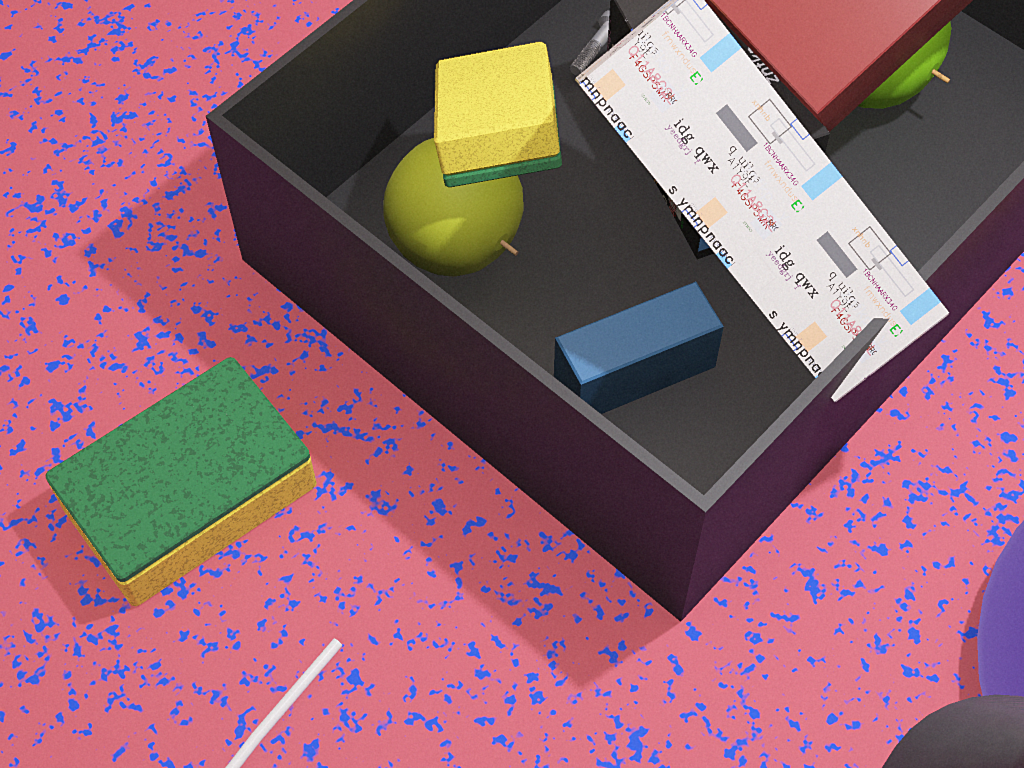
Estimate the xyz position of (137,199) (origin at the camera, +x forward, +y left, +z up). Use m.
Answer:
(0.903, 0.202, 0.099)

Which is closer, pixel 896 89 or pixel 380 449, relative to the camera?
pixel 380 449

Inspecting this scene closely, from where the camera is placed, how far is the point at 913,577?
794 millimetres

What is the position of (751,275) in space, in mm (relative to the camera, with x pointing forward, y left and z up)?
(721, -103, 47)

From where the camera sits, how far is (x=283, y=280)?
859mm

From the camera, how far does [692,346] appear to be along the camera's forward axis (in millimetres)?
815

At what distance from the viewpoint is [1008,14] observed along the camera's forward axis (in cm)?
93.9

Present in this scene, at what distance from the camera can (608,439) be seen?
69.9 centimetres

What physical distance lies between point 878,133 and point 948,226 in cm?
6.9

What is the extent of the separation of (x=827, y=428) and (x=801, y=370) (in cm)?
8.3

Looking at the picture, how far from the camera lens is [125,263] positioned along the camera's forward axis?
0.883m

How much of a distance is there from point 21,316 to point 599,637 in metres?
0.343

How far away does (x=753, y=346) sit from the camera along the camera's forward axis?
853mm

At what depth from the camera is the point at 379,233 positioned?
0.888 meters

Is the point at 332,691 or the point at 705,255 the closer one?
the point at 332,691

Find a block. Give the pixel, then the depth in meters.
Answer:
[640, 349], 0.805 meters

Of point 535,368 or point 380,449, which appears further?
point 380,449

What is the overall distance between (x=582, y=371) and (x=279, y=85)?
199 millimetres
